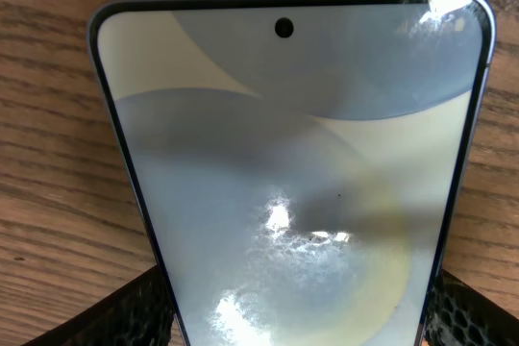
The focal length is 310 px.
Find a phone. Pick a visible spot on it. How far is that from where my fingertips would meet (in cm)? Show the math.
Where the fingertips would meet: at (302, 283), depth: about 9.5 cm
Phone: at (295, 105), depth: about 6.4 cm
Forward = object depth - fingertip depth = 6.4 - 9.5 = -3.1 cm
Right of the fingertips: about -0.1 cm
Down from the fingertips: about -4.8 cm
Distance = sqrt(forward^2 + right^2 + down^2) = sqrt((-3.1)^2 + (-0.1)^2 + (-4.8)^2) = 5.7 cm
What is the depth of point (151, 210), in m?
0.076
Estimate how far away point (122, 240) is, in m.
0.090
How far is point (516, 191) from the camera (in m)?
0.081
